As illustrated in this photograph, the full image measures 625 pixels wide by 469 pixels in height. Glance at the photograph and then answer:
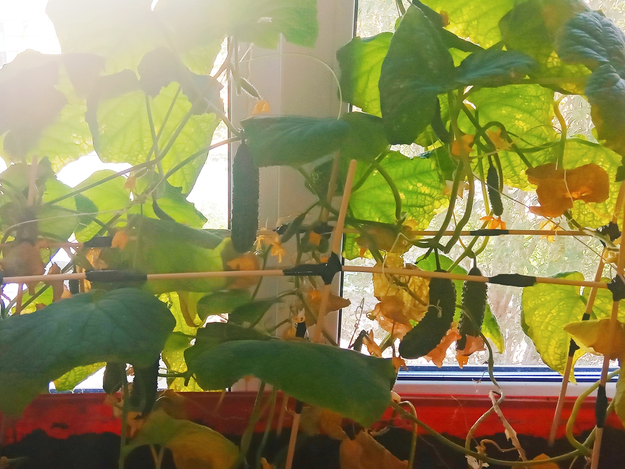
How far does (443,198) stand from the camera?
0.71 meters

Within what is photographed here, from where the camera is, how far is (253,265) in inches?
23.4

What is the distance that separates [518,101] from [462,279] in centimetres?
24

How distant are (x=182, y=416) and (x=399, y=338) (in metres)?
0.26

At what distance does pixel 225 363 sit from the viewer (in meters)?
0.48

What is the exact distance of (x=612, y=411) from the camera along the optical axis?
0.72 metres

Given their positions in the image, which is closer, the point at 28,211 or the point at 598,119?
the point at 598,119

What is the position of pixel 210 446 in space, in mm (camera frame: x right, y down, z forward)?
(-98, 203, 558)

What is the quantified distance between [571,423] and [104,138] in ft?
1.95

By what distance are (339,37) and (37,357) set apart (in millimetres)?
582

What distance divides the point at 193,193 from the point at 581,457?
0.63m

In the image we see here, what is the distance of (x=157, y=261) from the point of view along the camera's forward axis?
587 mm

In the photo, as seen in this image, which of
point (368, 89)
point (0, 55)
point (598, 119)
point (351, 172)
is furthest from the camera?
point (0, 55)

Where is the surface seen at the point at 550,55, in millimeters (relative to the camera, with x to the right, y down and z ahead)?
(225, -172, 585)

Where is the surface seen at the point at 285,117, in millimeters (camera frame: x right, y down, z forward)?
(-26, -106, 529)

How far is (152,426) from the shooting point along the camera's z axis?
0.55 meters

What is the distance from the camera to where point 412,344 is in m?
0.60

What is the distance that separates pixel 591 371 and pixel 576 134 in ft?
1.55

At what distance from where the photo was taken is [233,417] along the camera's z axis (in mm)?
728

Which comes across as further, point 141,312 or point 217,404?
point 217,404

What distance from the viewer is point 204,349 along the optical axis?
56 centimetres

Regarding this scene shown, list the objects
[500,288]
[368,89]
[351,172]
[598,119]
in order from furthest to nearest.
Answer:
[500,288], [368,89], [351,172], [598,119]

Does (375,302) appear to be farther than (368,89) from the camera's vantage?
Yes
